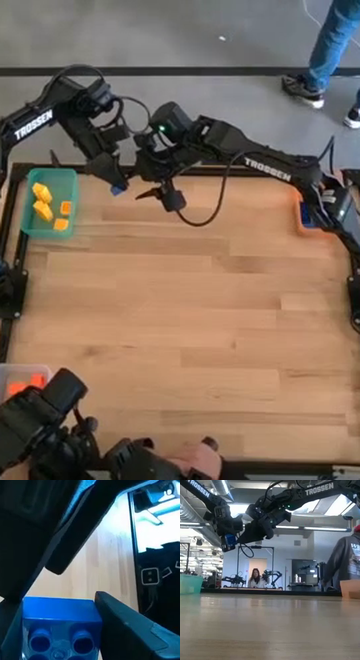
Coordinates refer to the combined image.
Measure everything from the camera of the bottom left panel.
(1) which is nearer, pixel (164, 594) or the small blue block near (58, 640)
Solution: the small blue block near (58, 640)
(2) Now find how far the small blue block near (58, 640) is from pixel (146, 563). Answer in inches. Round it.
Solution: roughly 26 in
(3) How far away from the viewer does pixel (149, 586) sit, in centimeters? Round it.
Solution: roughly 70 cm
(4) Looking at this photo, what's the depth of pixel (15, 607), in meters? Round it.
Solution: roughly 0.08 m
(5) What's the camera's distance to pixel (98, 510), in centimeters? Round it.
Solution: roughly 13 cm
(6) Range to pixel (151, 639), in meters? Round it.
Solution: roughly 0.07 m
